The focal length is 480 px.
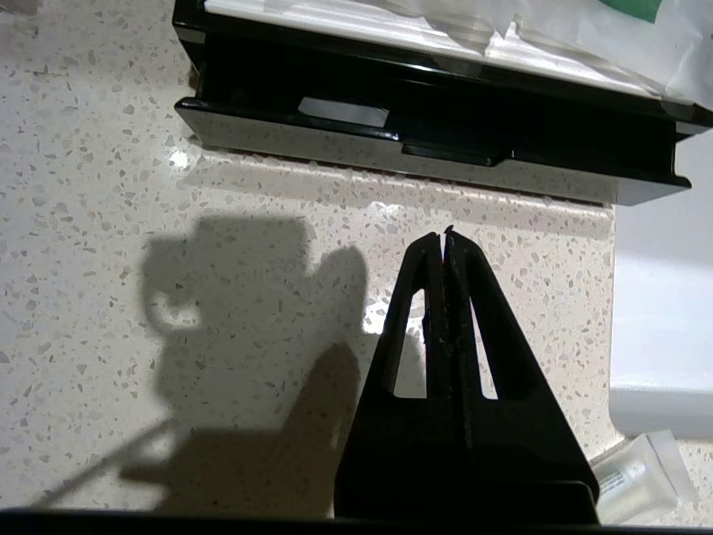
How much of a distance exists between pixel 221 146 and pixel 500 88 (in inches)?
5.01

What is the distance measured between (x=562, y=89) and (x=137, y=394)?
8.75 inches

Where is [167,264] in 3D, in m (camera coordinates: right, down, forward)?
(-0.086, -0.001, 0.231)

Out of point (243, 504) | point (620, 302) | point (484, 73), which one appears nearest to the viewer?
point (484, 73)

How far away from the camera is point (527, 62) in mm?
186

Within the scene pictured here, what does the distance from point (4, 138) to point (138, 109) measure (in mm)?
57

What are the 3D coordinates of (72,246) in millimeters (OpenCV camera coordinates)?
(-126, -9, 229)

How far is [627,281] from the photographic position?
0.38 m

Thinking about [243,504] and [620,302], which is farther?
[620,302]

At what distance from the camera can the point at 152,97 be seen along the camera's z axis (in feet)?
0.78

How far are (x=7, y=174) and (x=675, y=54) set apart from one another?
28.8cm

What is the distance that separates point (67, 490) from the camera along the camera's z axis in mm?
219

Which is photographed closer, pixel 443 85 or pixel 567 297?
pixel 443 85

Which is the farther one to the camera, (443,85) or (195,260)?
(195,260)

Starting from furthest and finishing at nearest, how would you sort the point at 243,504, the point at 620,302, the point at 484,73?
1. the point at 620,302
2. the point at 243,504
3. the point at 484,73

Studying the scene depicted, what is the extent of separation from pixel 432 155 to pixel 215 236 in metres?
0.11

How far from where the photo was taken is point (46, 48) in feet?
0.78

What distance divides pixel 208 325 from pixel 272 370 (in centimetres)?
3.6

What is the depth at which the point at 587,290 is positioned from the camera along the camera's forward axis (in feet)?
0.81

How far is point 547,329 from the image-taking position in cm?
24.2

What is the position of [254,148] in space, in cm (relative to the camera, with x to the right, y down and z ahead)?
(-4.6, -5.4, 22.8)

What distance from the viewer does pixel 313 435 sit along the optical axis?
0.23 metres

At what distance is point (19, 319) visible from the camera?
22.5cm
